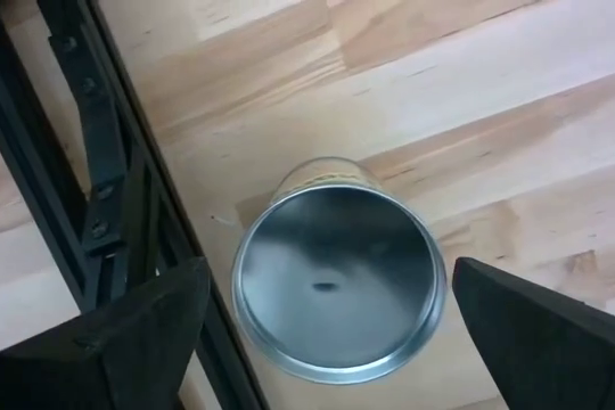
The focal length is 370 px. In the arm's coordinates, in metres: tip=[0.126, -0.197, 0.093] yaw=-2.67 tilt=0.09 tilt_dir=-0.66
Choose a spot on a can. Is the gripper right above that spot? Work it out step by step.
Can: pixel (336, 286)
Where the gripper would land: (332, 263)
Error right in the picture ≈ 0.001 m
Error up in the picture ≈ -0.009 m
Picture right, in the arm's axes = (cos(yaw), sin(yaw)) = (cos(-2.67), sin(-2.67)) = (-0.891, -0.454)
Picture up, in the arm's axes = (-sin(yaw), cos(yaw)) = (0.454, -0.891)
Move = error right × picture right + error up × picture up = 0.001 × (-0.891, -0.454) + (-0.009) × (0.454, -0.891) = (-0.005, 0.008) m
New position = tip + move = (0.126, -0.197) + (-0.005, 0.008) = (0.121, -0.189) m
Length of the move = √((-0.005)² + 0.008²) = 0.009 m
Lined up (within 0.02 m)? 0.009 < 0.02, so yes
